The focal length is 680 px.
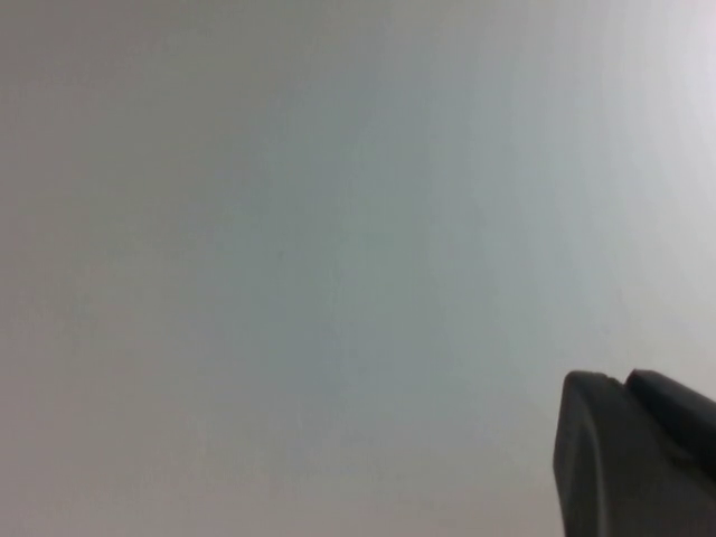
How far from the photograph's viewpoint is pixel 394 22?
1.125 feet

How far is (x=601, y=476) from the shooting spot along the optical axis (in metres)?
0.078

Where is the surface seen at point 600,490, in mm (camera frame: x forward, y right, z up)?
(75, 27, -23)

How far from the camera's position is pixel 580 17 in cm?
35.9

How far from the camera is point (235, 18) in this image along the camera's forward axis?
0.330m

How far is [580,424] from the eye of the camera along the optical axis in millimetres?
99

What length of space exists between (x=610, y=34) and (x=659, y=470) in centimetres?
33.7

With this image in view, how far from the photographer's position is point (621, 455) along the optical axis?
0.083 metres

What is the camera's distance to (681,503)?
0.235 feet

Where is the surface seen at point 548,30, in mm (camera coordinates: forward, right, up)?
(357, 101, 132)

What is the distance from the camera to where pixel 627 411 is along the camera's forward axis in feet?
0.310

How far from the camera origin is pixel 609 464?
0.269 feet

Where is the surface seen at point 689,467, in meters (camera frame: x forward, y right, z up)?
(0.081, 0.040, -0.022)
